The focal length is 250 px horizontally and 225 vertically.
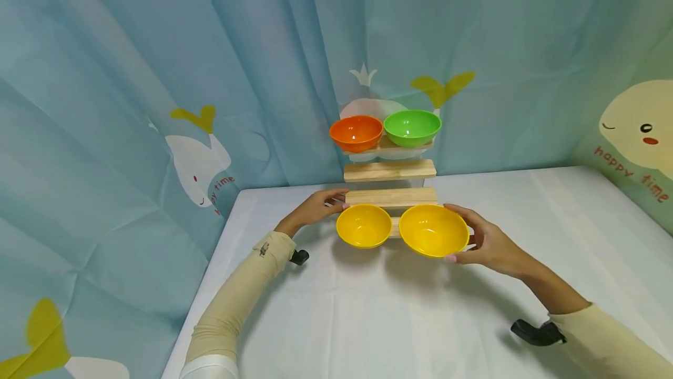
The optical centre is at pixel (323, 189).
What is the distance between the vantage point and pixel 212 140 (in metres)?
0.683

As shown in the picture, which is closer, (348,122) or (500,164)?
(348,122)

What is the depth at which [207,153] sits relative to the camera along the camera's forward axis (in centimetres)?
68.8

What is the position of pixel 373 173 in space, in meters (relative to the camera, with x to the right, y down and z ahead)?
(0.113, -0.040, 0.566)

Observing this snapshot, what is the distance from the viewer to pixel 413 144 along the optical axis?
0.522 m

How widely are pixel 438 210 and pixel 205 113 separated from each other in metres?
0.569

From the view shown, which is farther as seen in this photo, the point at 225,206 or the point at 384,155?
the point at 225,206

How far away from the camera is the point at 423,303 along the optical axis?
482 millimetres

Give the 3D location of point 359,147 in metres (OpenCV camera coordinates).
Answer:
(0.079, -0.100, 0.543)

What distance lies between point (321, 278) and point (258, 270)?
0.581 feet

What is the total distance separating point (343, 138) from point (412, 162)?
0.170 metres

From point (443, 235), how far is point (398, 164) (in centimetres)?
20.1

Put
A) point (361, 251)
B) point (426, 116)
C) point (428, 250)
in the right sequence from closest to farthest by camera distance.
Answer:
point (428, 250)
point (426, 116)
point (361, 251)

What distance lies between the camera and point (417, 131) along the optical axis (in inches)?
20.80

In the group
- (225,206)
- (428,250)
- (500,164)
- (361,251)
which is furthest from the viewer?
(225,206)

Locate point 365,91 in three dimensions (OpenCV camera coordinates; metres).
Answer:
(0.087, -0.225, 0.516)

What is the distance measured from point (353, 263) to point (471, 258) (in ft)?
0.845

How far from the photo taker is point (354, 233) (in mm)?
544

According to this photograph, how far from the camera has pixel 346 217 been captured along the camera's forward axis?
54.0 cm

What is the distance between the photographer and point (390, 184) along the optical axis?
2.363ft

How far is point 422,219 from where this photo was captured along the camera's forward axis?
1.498ft

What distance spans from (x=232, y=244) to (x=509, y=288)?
62.6cm
